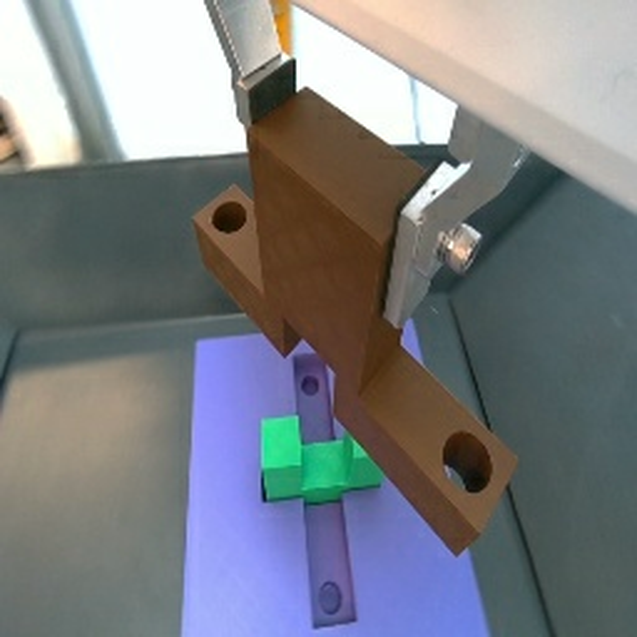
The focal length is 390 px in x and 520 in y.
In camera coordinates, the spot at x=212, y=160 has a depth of 0.386 meters.
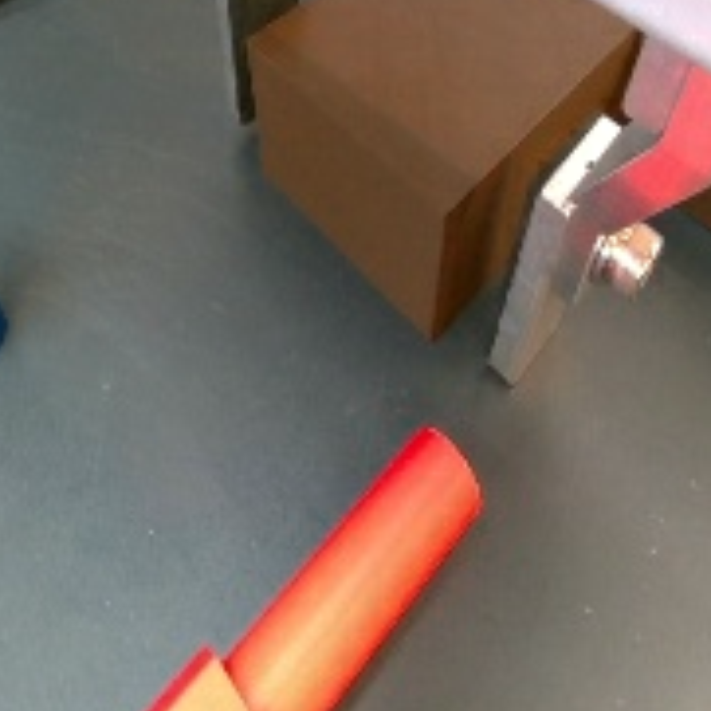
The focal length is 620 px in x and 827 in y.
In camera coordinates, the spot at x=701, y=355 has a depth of 0.136 meters.
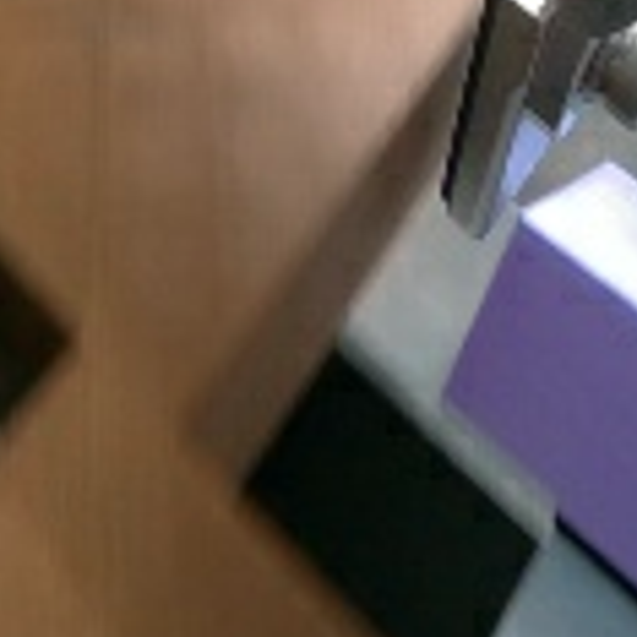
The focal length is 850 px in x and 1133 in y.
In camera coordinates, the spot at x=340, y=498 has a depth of 0.138 meters.
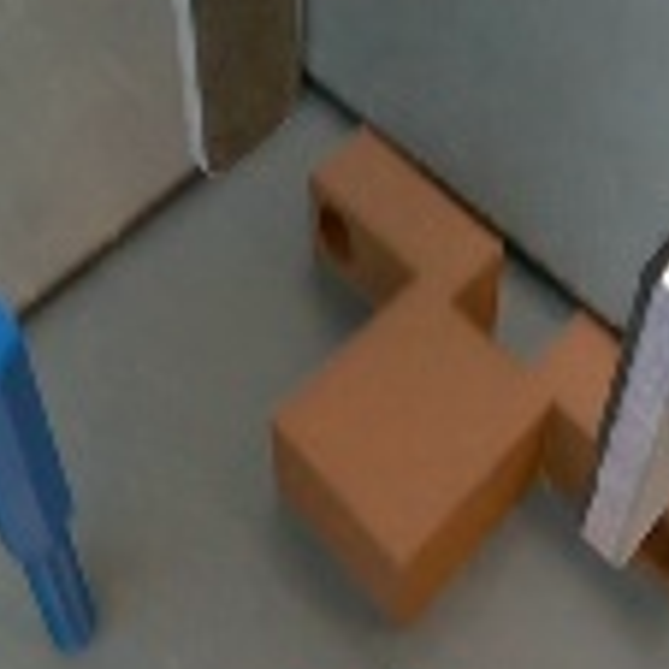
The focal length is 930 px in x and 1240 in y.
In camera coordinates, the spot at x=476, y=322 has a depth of 0.343 meters.
